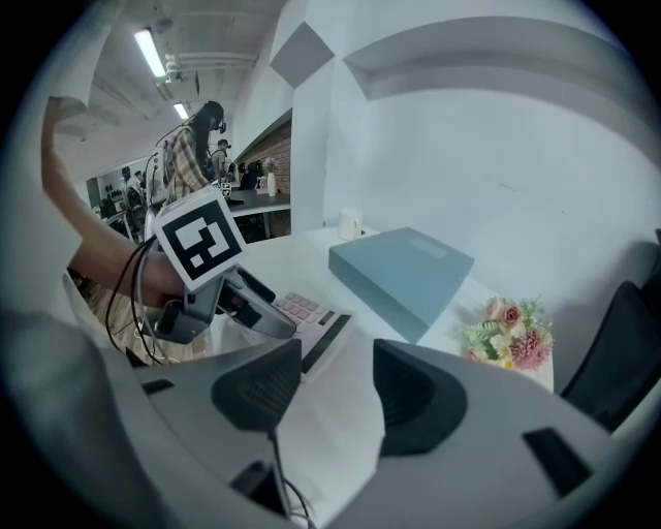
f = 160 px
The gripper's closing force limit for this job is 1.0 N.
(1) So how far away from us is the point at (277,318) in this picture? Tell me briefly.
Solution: Around 17.2 cm.
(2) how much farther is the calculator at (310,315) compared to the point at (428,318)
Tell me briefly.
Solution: About 3.7 cm.
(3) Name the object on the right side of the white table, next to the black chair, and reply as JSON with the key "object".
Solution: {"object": "bouquet of flowers"}
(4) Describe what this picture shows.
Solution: A fisheye view from a gripper shows a white table with a blue-grey box, a calculator, a mug and some flowers, with another marker-tagged gripper on the left and people working in the background.
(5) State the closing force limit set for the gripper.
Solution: 1.0 N
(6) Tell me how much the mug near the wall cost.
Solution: The photo doesn't show what the mug cost, so I can't tell.
